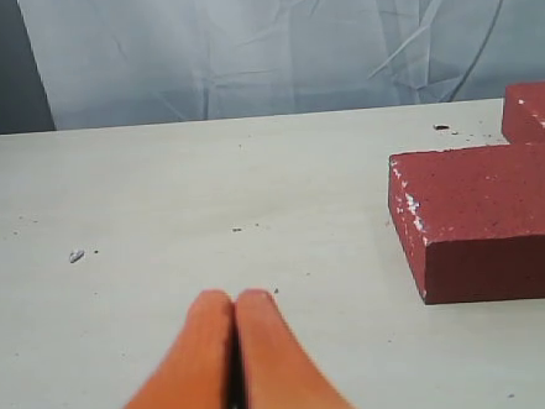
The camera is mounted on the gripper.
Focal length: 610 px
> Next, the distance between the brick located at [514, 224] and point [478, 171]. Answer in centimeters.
They're about 6.9 centimeters apart.
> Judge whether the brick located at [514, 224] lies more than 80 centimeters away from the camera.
no
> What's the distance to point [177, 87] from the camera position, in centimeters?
71.9 centimeters or so.
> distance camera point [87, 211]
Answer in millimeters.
Close to 538 millimeters.
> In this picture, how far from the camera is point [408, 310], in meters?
Approximately 0.404 meters.
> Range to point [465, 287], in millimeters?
It's 400 millimeters away.
